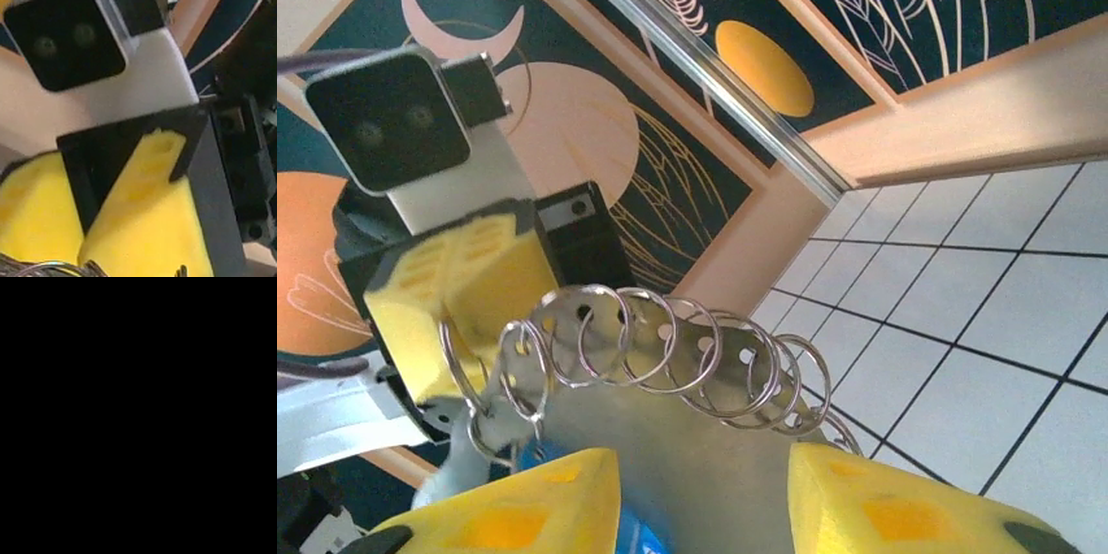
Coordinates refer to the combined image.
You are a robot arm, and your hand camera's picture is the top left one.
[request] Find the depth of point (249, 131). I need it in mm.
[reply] 214 millimetres
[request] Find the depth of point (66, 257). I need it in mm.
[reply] 198 millimetres
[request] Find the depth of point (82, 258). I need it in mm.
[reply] 144 millimetres
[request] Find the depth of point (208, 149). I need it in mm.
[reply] 178 millimetres
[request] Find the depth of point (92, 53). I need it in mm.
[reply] 214 millimetres
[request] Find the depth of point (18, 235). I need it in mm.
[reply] 176 millimetres
